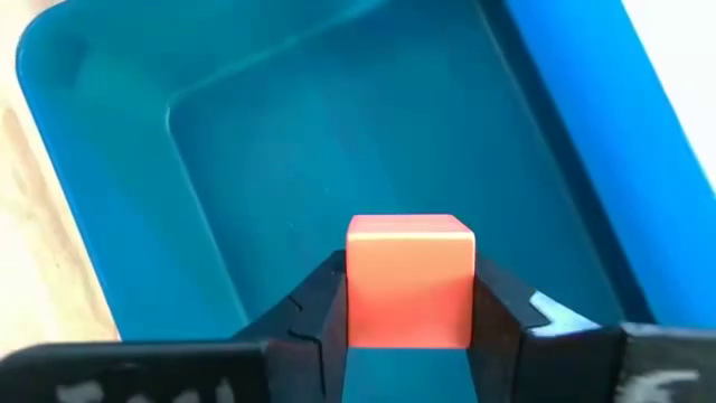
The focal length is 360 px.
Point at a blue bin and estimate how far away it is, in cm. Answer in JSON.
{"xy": [247, 119], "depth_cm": 18.3}
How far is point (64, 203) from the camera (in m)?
0.187
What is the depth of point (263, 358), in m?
0.041
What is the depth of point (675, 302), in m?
0.142
